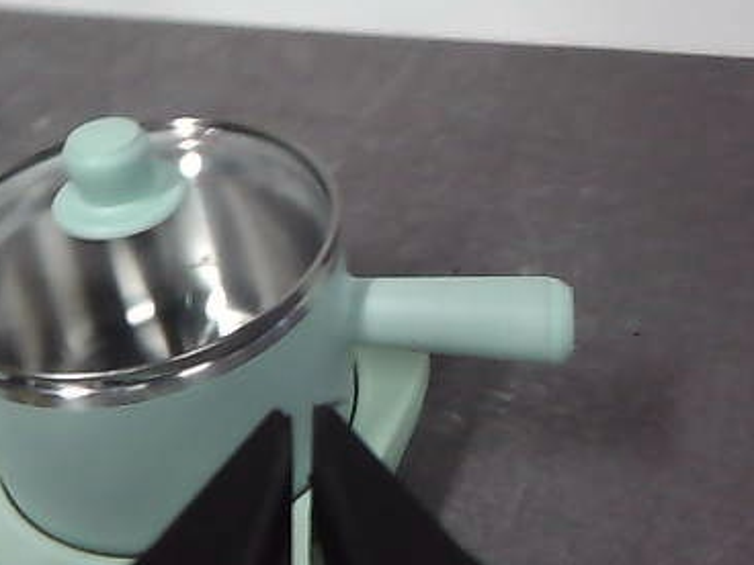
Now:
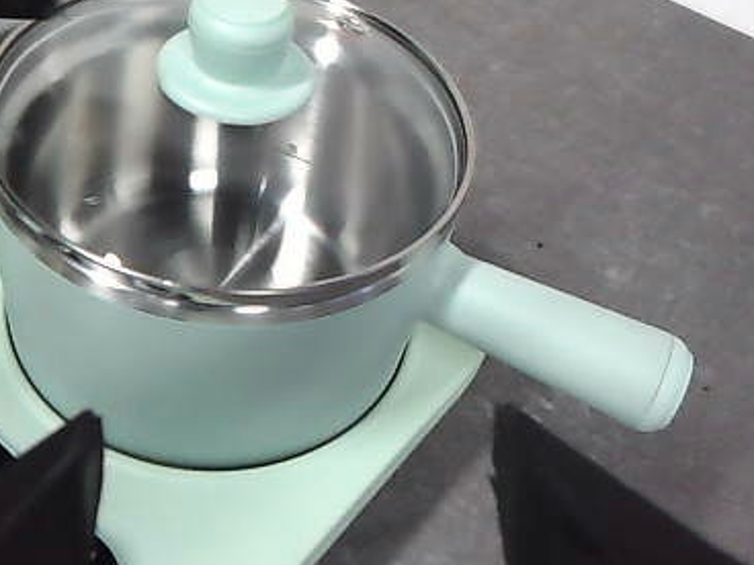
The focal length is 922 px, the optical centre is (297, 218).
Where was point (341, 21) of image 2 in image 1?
[195, 137]
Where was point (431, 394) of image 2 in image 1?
[390, 411]
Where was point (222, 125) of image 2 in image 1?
[130, 248]
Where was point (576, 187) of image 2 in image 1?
[470, 214]
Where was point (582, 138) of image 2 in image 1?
[462, 173]
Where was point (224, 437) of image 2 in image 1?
hidden
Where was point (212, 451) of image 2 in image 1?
hidden
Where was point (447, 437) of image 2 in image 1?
[430, 455]
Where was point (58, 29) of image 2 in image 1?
out of view
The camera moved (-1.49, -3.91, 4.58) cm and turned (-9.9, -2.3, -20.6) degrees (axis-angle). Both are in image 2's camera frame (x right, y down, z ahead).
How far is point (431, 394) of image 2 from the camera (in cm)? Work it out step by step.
In image 1: (390, 411)
Lens distortion: small
Without the rotation = (390, 411) rotated by (9.9, 2.3, 20.6) degrees = (380, 279)
Parallax in y = 279 − 394 = -115 px
Pixels from centre = 279 − 218 = 61 px
Depth = (focal length × move down − pixels from centre × move ahead) / parallax = (922 × (-3.91) − 61 × 4.58) / (-115) = (-3605.02 − 279.38) / (-115) = -3884.4 / (-115) = 33.8 cm
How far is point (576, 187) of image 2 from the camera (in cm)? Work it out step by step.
In image 1: (470, 214)
Lens distortion: small
Without the rotation = (470, 214) rotated by (9.9, 2.3, 20.6) degrees = (529, 125)
Parallax in y = 125 − 187 = -62 px
Pixels from centre = 125 − 218 = -93 px
Depth = (focal length × move down − pixels from centre × move ahead) / parallax = (922 × (-3.91) − (-93) × 4.58) / (-62) = (-3605.02 − (-425.94)) / (-62) = -3179.08 / (-62) = 51.3 cm
